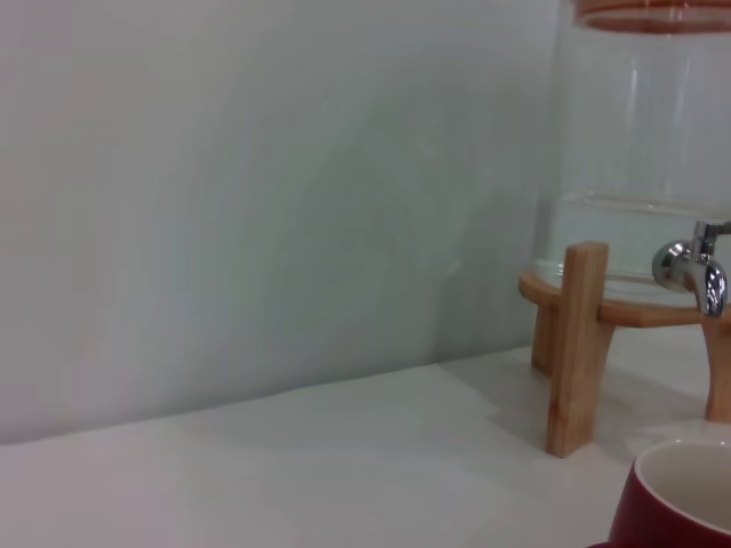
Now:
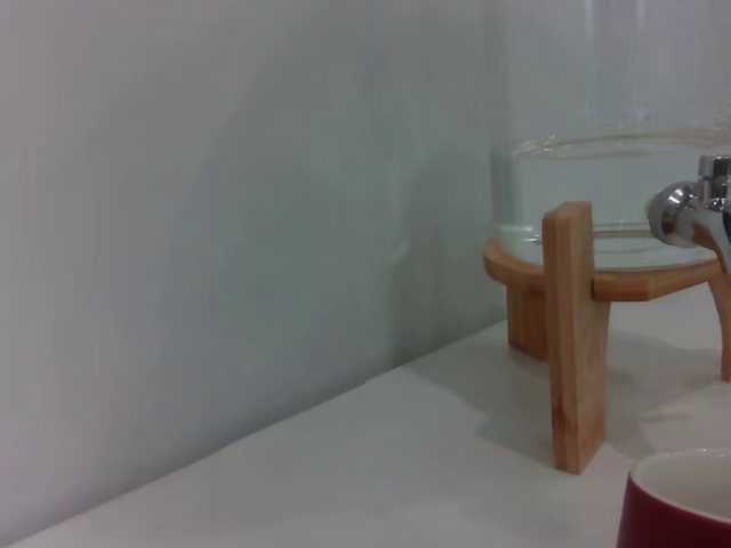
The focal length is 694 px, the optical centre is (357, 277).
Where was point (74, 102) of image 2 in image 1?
[230, 104]
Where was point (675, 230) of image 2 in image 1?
[671, 276]
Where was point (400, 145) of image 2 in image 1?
[467, 180]
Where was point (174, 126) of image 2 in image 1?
[296, 134]
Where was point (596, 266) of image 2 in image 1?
[605, 296]
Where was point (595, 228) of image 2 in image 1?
[613, 270]
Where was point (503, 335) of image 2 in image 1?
[527, 357]
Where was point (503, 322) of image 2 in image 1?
[529, 346]
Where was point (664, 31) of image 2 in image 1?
[705, 123]
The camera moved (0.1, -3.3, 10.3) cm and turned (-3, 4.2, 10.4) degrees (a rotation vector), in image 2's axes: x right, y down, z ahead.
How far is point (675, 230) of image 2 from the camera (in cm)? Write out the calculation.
Match in image 1: (671, 276)
Lens distortion: small
Corrected for the turn = (671, 276) rotated by (3, -4.2, -10.4) degrees = (604, 190)
Disparity in x = 604 − 675 = -71 px
Pixels from centre = 604 − 357 = 247 px
Depth = (focal length × move right − pixels from centre × move ahead) / disparity = (694 × 0.1 − 247 × 10.3) / (-71) = (69.4 − 2544.1) / (-71) = -2474.7 / (-71) = 34.9 cm
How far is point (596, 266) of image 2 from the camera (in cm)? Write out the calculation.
Match in image 1: (605, 296)
Lens distortion: small
Corrected for the turn = (605, 296) rotated by (3, -4.2, -10.4) degrees = (546, 220)
Disparity in x = 546 − 596 = -50 px
Pixels from centre = 546 − 357 = 189 px
Depth = (focal length × move right − pixels from centre × move ahead) / disparity = (694 × 0.1 − 189 × 10.3) / (-50) = (69.4 − 1946.7) / (-50) = -1877.3 / (-50) = 37.5 cm
